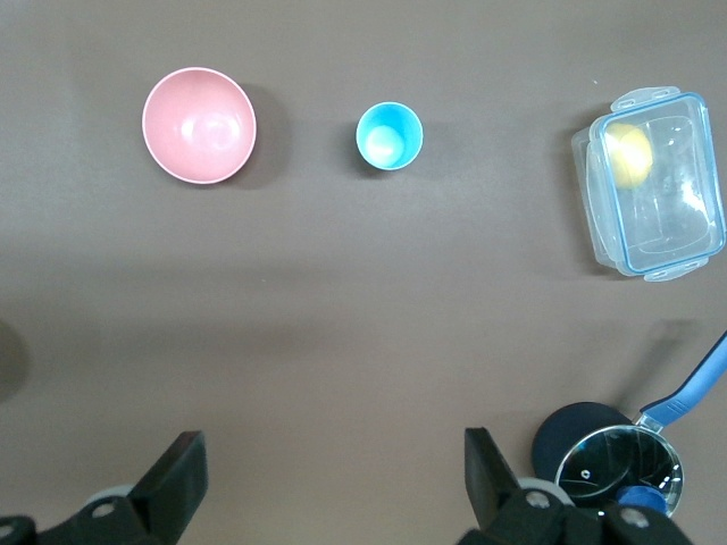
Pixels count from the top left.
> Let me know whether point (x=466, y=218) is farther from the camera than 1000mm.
nope
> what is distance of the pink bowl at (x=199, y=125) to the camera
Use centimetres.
Roughly 55.2cm from the viewpoint.
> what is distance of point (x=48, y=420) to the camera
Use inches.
Somewhere near 24.4in.
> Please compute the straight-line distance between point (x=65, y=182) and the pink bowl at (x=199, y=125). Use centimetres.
My estimate is 19.9cm.
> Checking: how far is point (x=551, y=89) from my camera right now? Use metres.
0.574m from the camera.
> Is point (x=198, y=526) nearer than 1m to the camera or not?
yep
